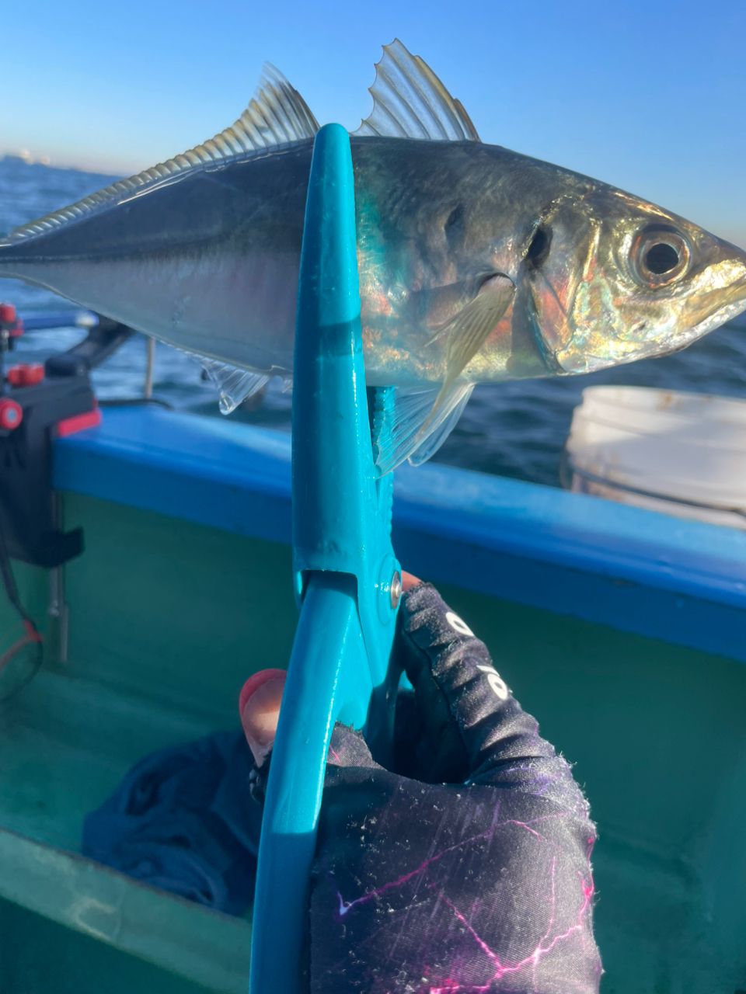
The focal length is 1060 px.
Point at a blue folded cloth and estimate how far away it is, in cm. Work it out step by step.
Position in the image: (184, 823)
Endpoints: (82, 849), (258, 805)
Apparent size = sqrt((258 - 82)^2 + (849 - 805)^2) = 181 px
True size: about 18.0 cm
Depth = focal length * true size / apparent size = 1060 * 18.0 / 181 = 105.4 cm
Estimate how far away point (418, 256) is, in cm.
50.4
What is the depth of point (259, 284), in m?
0.539
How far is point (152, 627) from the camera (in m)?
1.235
